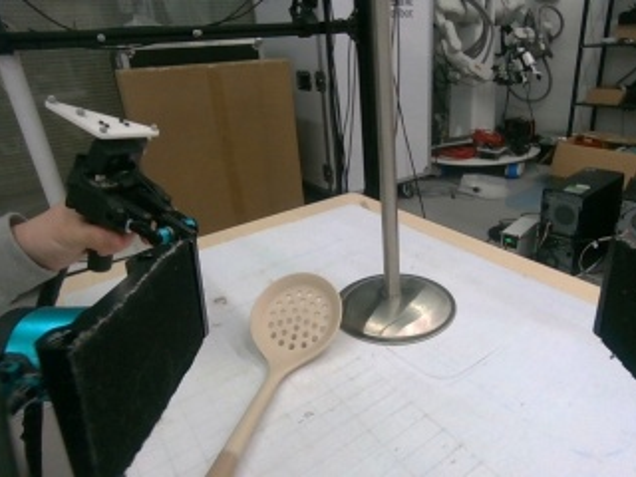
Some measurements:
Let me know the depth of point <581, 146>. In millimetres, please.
2779 mm.
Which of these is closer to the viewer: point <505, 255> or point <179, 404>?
Point <179, 404>.
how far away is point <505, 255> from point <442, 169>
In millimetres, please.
2939 mm.
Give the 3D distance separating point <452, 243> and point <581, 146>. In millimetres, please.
2713 mm.
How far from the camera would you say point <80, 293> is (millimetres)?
658 mm.
